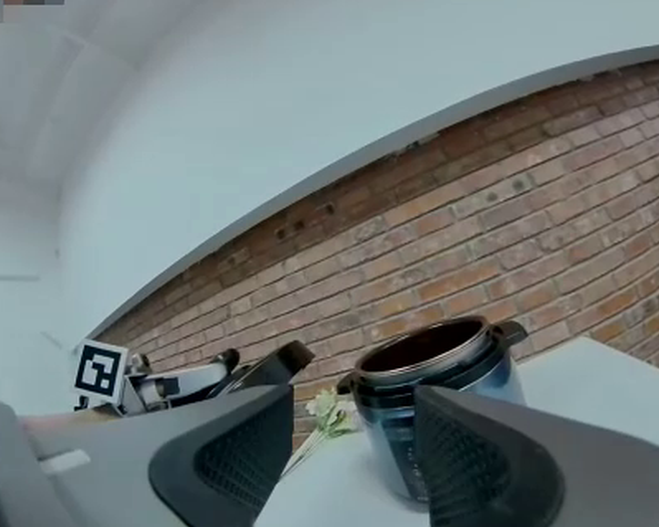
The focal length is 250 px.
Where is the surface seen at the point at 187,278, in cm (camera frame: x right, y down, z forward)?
(-63.6, 6.5, 104.7)

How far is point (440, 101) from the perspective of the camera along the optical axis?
52.5cm

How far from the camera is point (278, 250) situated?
2.791ft

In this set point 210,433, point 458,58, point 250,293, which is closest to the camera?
point 210,433

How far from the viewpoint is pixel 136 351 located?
1.248 metres

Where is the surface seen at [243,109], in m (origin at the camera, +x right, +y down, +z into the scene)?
(-0.304, -0.533, 0.777)

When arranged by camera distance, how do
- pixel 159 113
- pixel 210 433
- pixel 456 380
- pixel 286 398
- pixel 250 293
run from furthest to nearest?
pixel 159 113, pixel 250 293, pixel 456 380, pixel 286 398, pixel 210 433

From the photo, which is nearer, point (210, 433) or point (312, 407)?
point (210, 433)

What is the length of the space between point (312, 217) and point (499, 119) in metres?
0.650

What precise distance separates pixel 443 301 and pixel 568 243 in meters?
0.386

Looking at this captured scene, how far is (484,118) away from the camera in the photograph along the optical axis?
1.957 ft

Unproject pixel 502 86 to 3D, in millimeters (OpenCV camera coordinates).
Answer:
(427, -451, 467)

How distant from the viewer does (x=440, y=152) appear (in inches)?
25.57

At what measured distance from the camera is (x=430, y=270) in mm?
649

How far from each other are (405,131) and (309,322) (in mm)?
626

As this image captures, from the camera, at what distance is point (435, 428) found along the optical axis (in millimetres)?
76

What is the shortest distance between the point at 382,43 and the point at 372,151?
35.5cm

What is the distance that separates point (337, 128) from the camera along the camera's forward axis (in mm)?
632

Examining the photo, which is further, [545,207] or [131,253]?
[131,253]

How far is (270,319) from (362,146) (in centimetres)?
62.7

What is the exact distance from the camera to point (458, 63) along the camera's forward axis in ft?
1.657

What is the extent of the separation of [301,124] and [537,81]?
26.82 inches

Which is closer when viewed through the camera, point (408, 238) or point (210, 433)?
point (210, 433)
